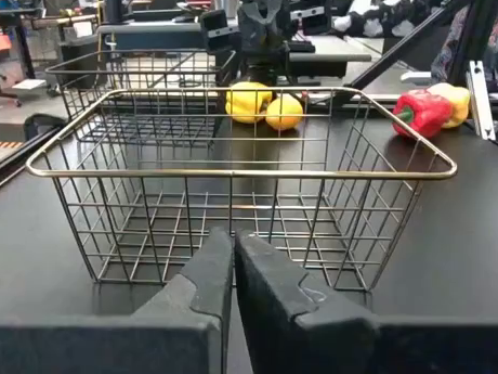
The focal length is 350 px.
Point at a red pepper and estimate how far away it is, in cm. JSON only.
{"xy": [422, 107], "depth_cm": 55.9}
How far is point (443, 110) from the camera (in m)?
0.57
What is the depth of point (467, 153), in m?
0.53
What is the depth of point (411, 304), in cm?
27.6
